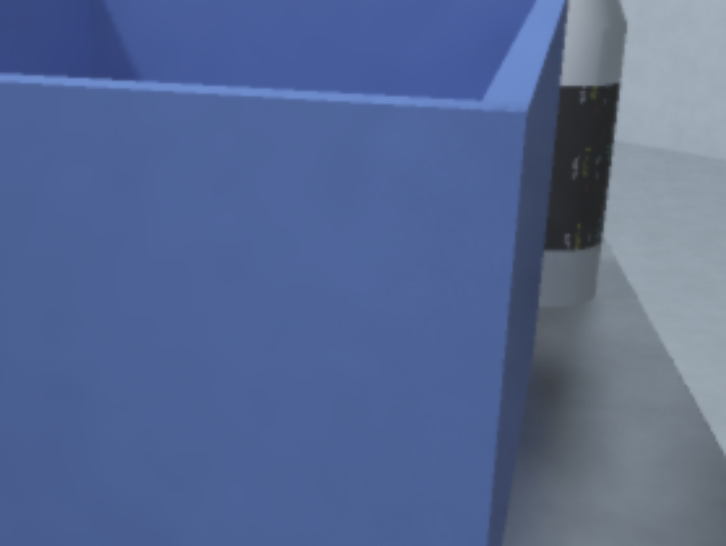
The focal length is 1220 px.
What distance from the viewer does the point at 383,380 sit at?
14.60 inches

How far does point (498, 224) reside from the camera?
350 mm

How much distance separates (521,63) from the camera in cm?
42.2

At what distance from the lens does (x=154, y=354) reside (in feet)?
1.255

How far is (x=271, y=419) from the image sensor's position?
38.2cm

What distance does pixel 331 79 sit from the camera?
741 millimetres
